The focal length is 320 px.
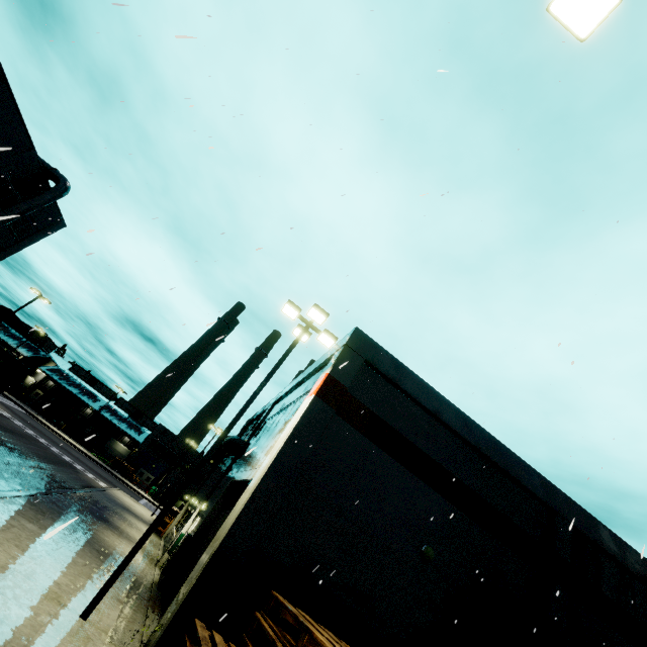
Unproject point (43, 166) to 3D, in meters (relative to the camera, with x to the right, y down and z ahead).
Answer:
(-23.63, -13.29, 27.34)

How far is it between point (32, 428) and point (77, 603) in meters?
37.9

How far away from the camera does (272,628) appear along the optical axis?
2.93 m

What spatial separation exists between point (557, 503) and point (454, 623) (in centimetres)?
674

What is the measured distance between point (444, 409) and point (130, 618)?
12.1 metres

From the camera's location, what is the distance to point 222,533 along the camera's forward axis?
8.73 meters

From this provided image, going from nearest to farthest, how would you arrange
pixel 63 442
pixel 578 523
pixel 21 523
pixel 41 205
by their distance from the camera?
pixel 21 523
pixel 578 523
pixel 41 205
pixel 63 442

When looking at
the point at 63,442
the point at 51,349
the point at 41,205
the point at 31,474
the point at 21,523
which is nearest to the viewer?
the point at 21,523

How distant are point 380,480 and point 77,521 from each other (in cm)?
1288

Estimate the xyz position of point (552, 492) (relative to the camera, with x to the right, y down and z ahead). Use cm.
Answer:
(957, 708, 1352)

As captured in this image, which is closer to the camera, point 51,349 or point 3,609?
point 3,609

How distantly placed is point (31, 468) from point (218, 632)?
1716 centimetres

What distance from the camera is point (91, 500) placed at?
19234mm

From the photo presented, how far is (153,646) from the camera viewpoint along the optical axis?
7.25m

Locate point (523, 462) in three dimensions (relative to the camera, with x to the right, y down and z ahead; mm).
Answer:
(8385, 5838, 13586)

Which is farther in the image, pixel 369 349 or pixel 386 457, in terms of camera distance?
pixel 369 349

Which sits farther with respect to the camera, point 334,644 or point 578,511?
point 578,511

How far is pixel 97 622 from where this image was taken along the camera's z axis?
24.4 feet

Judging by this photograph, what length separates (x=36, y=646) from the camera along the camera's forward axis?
5.46 metres

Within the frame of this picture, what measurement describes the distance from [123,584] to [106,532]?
19.3 feet

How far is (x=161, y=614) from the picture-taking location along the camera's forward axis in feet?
35.2

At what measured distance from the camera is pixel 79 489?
64.4ft

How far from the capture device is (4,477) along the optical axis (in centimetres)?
1351
